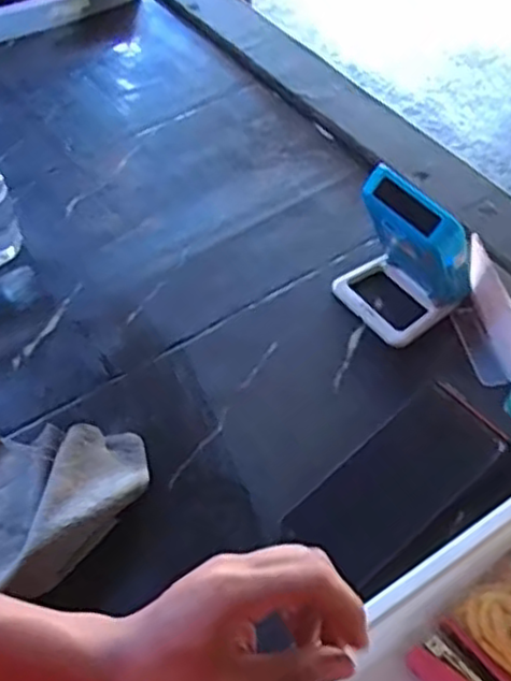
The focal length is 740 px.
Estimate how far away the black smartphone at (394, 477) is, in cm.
58.2
